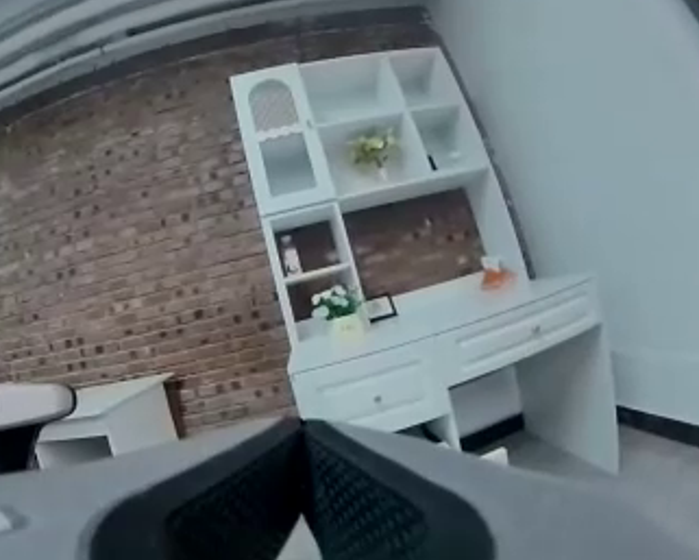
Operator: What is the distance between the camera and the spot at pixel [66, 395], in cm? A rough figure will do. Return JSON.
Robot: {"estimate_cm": 19}
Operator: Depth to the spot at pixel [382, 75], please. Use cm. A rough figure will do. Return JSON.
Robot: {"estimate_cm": 140}
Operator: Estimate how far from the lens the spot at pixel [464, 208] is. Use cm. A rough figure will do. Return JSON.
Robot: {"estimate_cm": 167}
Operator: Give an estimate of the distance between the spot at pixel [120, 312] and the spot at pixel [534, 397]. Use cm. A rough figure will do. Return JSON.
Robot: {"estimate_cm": 200}
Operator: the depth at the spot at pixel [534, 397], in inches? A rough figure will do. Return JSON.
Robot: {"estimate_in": 57}
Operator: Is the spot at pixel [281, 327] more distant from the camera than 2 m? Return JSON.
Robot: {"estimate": false}
